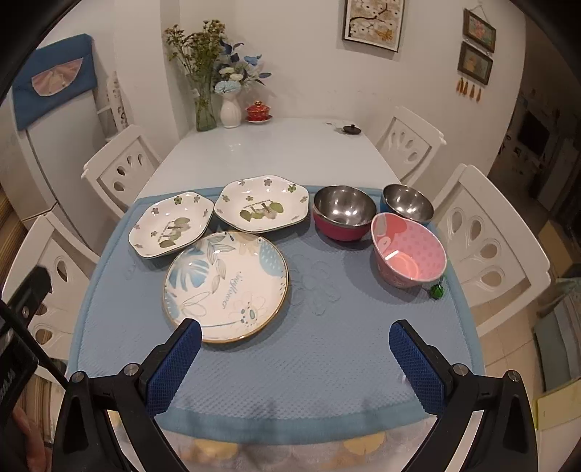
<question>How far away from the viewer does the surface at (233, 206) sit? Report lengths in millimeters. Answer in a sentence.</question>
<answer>Along the camera's viewing axis, the surface at (233, 206) is 437 millimeters out.</answer>
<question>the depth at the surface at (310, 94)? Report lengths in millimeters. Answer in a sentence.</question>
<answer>Looking through the camera, the surface at (310, 94) is about 776 millimeters away.</answer>
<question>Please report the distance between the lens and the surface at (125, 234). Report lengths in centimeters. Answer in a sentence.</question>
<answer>In this image, the depth of the surface at (125, 234) is roughly 40.2 centimeters.</answer>
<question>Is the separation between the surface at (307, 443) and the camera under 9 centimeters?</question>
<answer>no</answer>
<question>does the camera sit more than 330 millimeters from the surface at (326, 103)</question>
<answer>yes</answer>
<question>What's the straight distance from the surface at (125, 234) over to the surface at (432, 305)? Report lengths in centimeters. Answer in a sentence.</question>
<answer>The Euclidean distance from the surface at (125, 234) to the surface at (432, 305) measures 63.6 centimeters.</answer>
